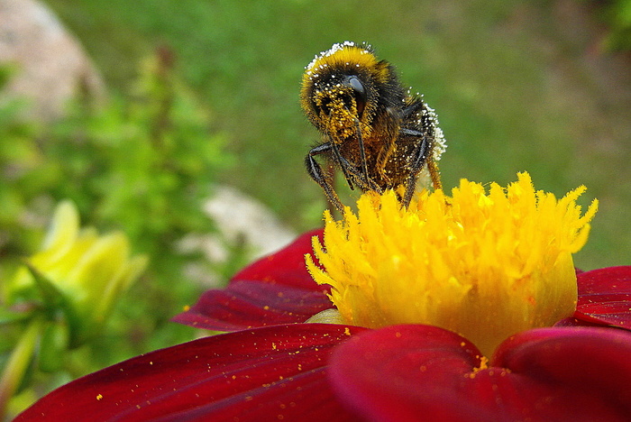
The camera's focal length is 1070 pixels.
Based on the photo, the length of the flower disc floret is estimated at 0.022 m.
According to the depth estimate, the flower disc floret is 0.082 m from the camera.
